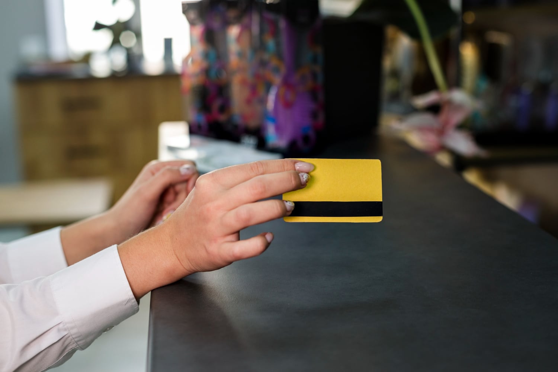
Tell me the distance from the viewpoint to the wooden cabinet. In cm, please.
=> Around 335.5 cm
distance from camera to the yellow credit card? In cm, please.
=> Around 66.6 cm
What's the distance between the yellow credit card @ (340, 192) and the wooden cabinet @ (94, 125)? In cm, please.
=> Around 283.2 cm
